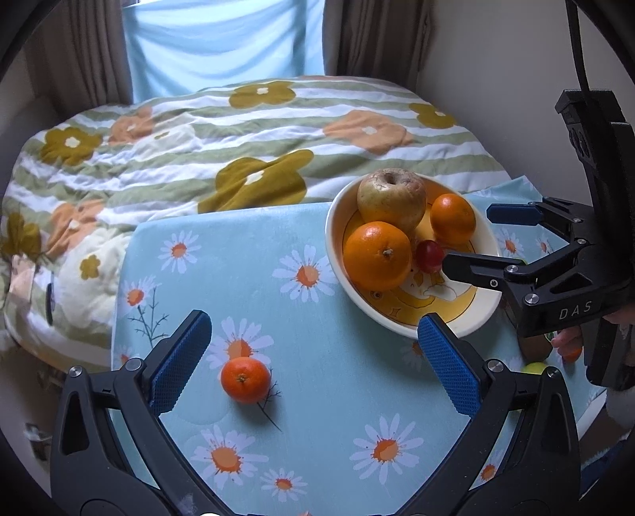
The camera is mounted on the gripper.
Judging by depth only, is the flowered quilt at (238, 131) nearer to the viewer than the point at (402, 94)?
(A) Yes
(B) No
(A)
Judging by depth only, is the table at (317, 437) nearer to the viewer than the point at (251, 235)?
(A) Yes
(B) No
(A)
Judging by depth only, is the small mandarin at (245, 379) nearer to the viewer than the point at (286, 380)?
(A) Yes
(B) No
(A)
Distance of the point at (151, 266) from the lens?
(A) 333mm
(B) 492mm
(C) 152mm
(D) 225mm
(D)
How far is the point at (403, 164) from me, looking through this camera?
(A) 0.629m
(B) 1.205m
(A)
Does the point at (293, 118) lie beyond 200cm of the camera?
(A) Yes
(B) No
(B)
